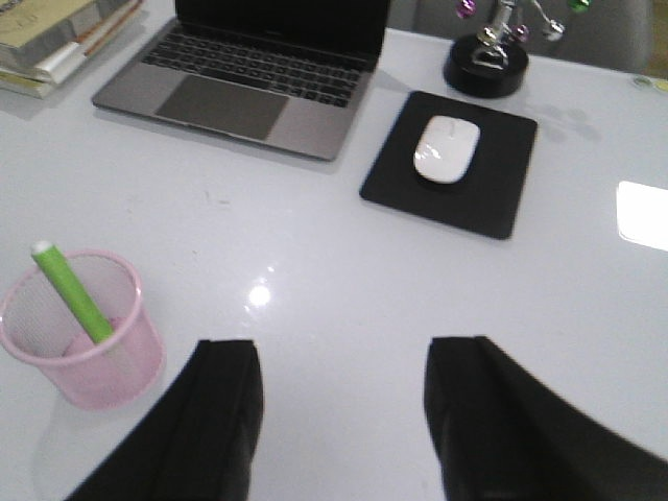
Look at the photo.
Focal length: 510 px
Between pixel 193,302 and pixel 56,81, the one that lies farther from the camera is pixel 56,81.
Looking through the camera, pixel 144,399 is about 40.6cm away.
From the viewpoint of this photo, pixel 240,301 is 46.5cm away.
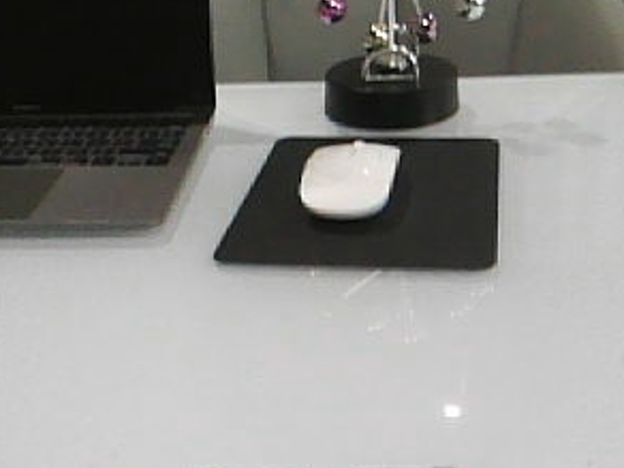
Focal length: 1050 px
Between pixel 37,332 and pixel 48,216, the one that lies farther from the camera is pixel 48,216.
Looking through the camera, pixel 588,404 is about 46.9cm away.
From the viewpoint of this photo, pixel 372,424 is 46.2cm away.
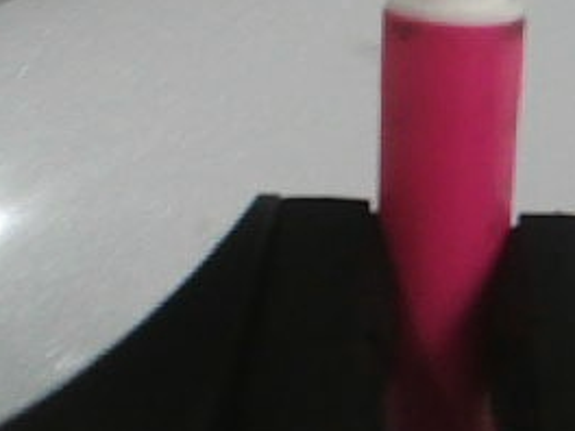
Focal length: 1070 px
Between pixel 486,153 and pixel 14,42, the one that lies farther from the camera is pixel 14,42.
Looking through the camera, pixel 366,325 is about 9.8cm away.
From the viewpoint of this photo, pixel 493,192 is 10.7cm away.
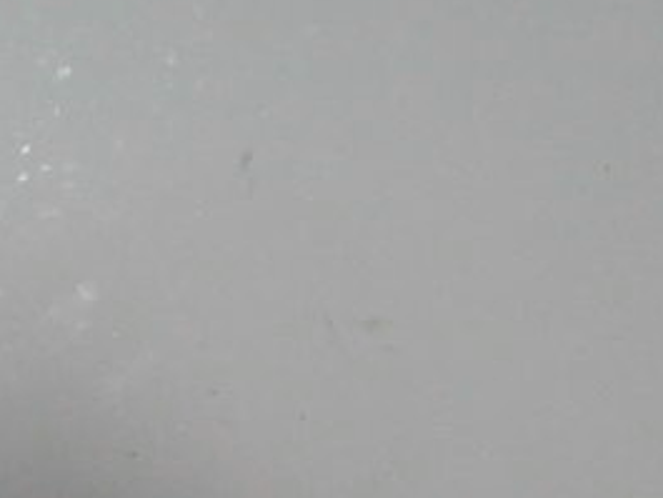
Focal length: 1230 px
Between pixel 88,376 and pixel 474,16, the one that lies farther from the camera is pixel 474,16.
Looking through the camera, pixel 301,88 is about 38.5cm away.
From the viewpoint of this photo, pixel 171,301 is 34.7cm away.
